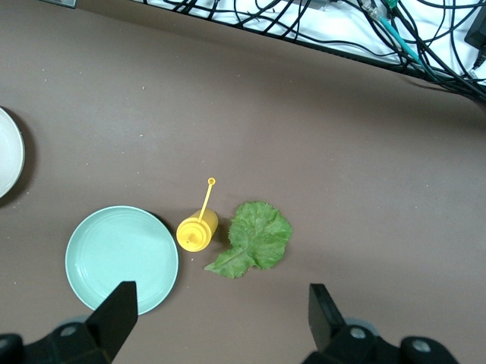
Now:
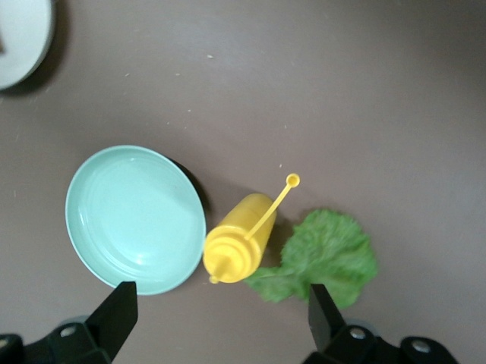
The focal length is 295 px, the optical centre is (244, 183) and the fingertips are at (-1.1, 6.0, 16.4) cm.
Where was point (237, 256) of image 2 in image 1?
[197, 231]
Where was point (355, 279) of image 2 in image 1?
[281, 238]
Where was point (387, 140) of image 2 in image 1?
[266, 149]
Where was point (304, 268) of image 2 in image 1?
[248, 244]
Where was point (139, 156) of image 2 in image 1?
[113, 214]
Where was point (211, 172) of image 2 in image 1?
[166, 207]
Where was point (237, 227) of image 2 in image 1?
[191, 218]
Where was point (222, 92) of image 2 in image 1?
[156, 154]
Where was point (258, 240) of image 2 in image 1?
[207, 222]
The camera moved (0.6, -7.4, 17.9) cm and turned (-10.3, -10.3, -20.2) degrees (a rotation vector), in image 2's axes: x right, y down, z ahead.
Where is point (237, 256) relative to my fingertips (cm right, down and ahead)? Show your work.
Match in image 1: (197, 231)
Lens distortion: small
With the camera's turn undone = (197, 231) rotated by (10.3, 10.3, 20.2) degrees = (246, 169)
Disparity in y = 169 - 256 = -87 px
Pixels from centre = 169 - 183 = -14 px
Depth = (focal length * move down - pixels from centre * move ahead) / disparity = (295 * (-7.4) - (-14) * 17.9) / (-87) = (-2183 - (-250.6)) / (-87) = -1932.4 / (-87) = 22.2 cm
Right of the camera = (x - centre x) * depth / focal length = (237 - 244) * 22.2 / 295 = -0.5 cm
Down from the camera = (y - centre y) * depth / focal length = (256 - 183) * 22.2 / 295 = 5.5 cm
From the fingertips = (right, down, depth) - fingertips = (-0.5, 5.5, 22.2) - (-1.1, 6.0, 16.4) = (0.6, -0.5, 5.8) cm
Would closing now pinch that exact spot? no
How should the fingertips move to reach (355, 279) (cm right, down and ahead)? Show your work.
Match in image 1: (281, 238)
Lens distortion: small
With the camera's turn undone = (281, 238) rotated by (10.3, 10.3, 20.2) degrees = (322, 205)
Disparity in y = 205 - 279 = -74 px
Pixels from centre = 205 - 183 = 22 px
Depth = (focal length * move down - pixels from centre * move ahead) / disparity = (295 * (-7.4) - 22 * 17.9) / (-74) = (-2183 - 393.8) / (-74) = -2576.8 / (-74) = 34.8 cm
Right of the camera ~ 13.2 cm
Down from the camera ~ 11.4 cm
From the fingertips = (right, down, depth) - fingertips = (13.2, 11.4, 34.8) - (-1.1, 6.0, 16.4) = (14.3, 5.4, 18.4) cm
Would closing now pinch that exact spot? no
